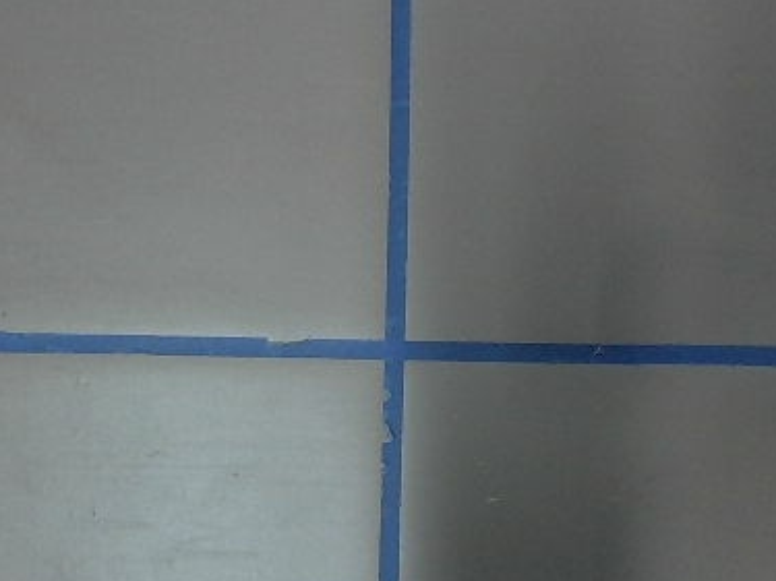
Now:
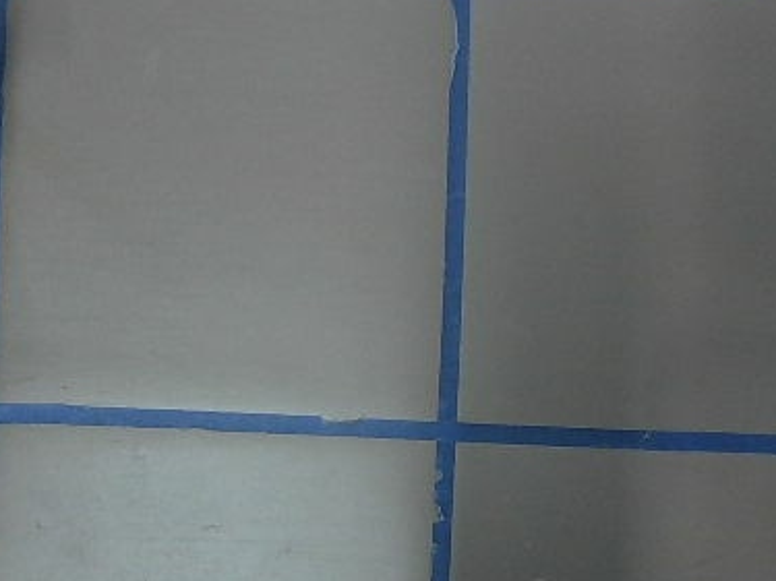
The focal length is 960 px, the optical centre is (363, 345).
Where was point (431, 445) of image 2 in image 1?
[379, 364]
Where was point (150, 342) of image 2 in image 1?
[88, 265]
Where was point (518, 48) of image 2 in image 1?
out of view
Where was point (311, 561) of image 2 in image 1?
[260, 485]
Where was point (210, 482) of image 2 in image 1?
[154, 408]
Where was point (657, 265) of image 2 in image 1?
[608, 173]
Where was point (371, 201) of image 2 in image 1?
[311, 113]
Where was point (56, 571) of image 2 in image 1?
[3, 501]
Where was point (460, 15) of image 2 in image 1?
out of view
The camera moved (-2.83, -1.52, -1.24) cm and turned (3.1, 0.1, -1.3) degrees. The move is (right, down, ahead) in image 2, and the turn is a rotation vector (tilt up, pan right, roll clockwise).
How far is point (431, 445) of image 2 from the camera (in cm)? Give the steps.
Match in image 1: (379, 364)
Lens distortion: small
Without the rotation = (379, 364) rotated by (-3.1, -0.1, 1.3) degrees = (376, 416)
Parallax in x = 376 - 431 = -55 px
Pixels from centre = 376 - 363 = 13 px
Depth = (focal length × move right - pixels from centre × move ahead) / parallax = (960 × (-2.83) - 13 × (-1.24)) / (-55) = (-2716.8 - (-16.12)) / (-55) = -2700.68 / (-55) = 49.1 cm
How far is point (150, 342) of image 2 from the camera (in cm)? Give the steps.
Match in image 1: (88, 265)
Lens distortion: small
Without the rotation = (88, 265) rotated by (-3.1, -0.1, 1.3) degrees = (88, 311)
Parallax in x = 88 - 150 = -62 px
Pixels from centre = 88 - 363 = -275 px
Depth = (focal length × move right - pixels from centre × move ahead) / parallax = (960 × (-2.83) - (-275) × (-1.24)) / (-62) = (-2716.8 - 341) / (-62) = -3057.8 / (-62) = 49.3 cm
